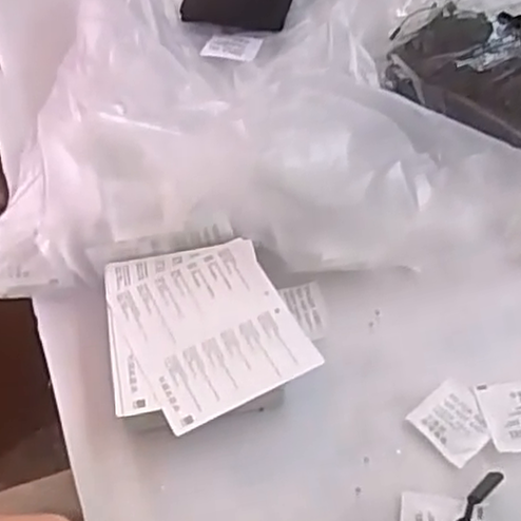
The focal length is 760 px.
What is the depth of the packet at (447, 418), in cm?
42.1
